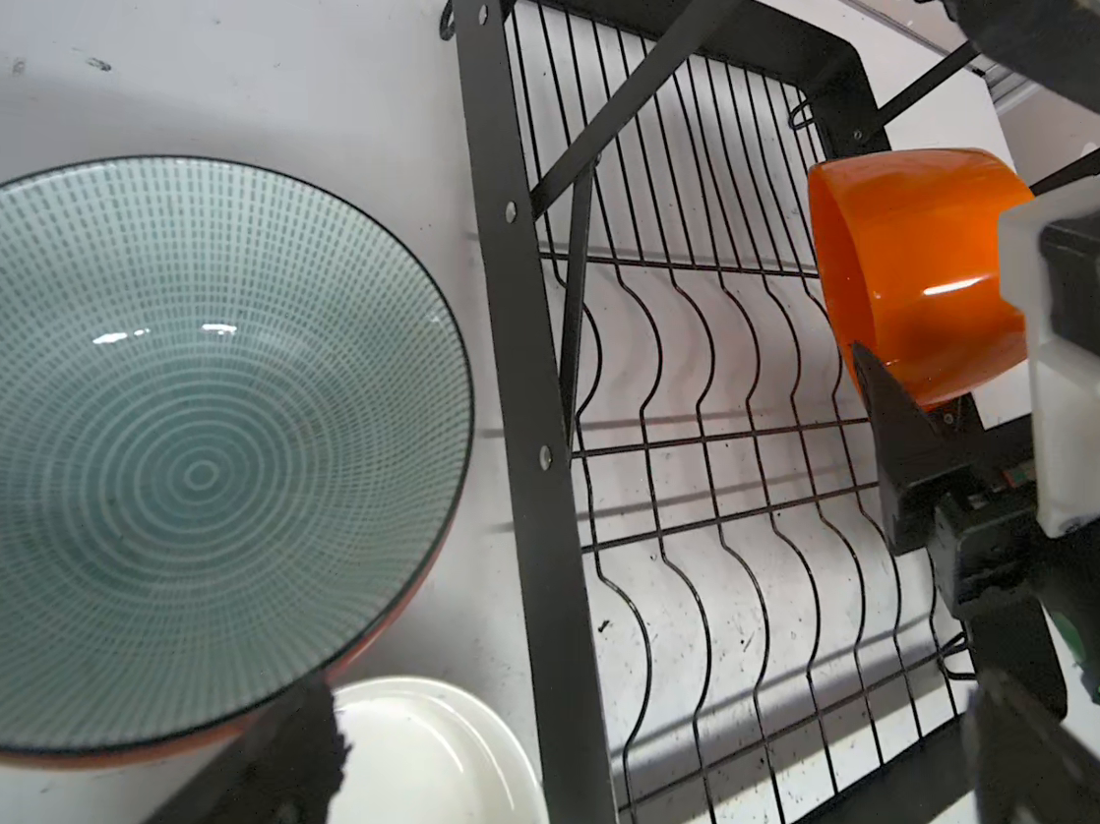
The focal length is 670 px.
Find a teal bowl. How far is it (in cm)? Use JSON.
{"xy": [104, 463], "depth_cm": 15.2}
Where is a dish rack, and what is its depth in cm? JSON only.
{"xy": [761, 753], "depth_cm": 31.3}
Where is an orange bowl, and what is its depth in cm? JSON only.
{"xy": [904, 208], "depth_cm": 26.3}
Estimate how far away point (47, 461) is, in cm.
14.3
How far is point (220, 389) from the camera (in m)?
0.17
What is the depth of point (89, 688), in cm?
11.9
